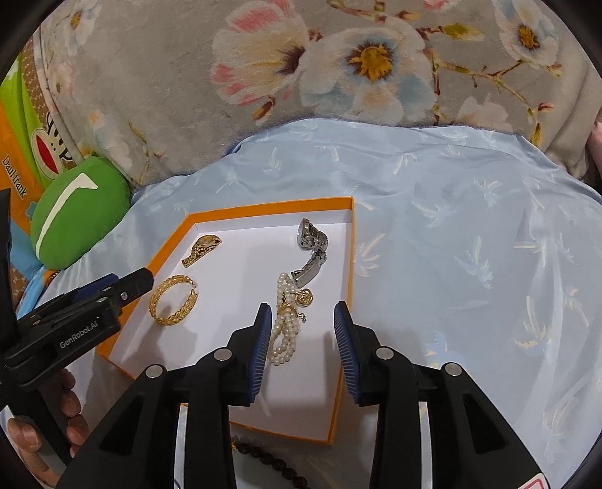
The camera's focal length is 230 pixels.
the spot at (118, 175) depth value ... 0.44 meters.
the spot at (313, 135) z-depth ... 0.33 meters.
Distance (the spot at (313, 135), the spot at (118, 175)) ... 0.51 meters.
proximity winner the spot at (471, 383) vs the spot at (495, 284) ... The spot at (471, 383).
which nearer the spot at (389, 130) or the spot at (373, 310) ... The spot at (373, 310).
camera-to-spot at (297, 397) distance ... 0.12 meters.
distance the spot at (373, 310) to the spot at (471, 383) ... 0.11 meters.
est. distance the spot at (297, 397) to the spot at (495, 284) ... 0.18 meters.
